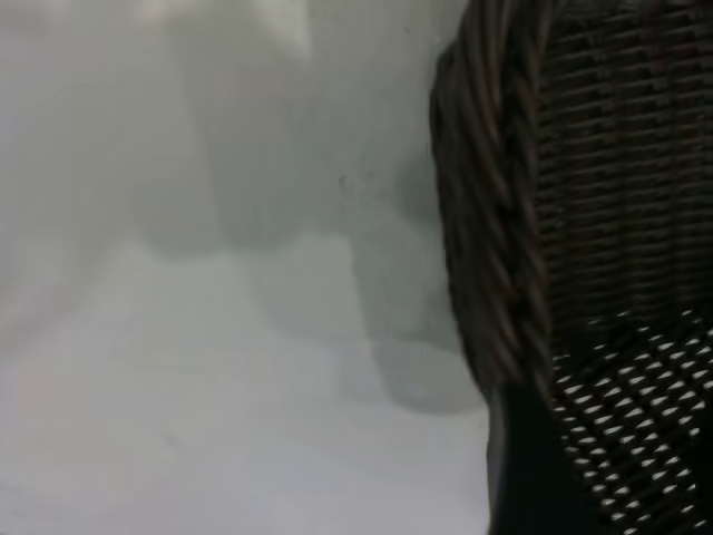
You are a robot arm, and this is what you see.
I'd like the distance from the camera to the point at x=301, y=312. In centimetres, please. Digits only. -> 26.0
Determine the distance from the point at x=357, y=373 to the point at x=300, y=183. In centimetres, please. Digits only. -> 8.5
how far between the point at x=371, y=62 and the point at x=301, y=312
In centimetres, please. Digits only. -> 9.5
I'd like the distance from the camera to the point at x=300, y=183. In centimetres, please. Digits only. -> 23.9
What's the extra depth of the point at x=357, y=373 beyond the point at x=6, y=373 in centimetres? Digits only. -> 4.5
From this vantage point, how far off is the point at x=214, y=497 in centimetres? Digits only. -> 28.2
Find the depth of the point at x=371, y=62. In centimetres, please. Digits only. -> 23.1
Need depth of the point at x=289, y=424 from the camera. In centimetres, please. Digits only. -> 27.9
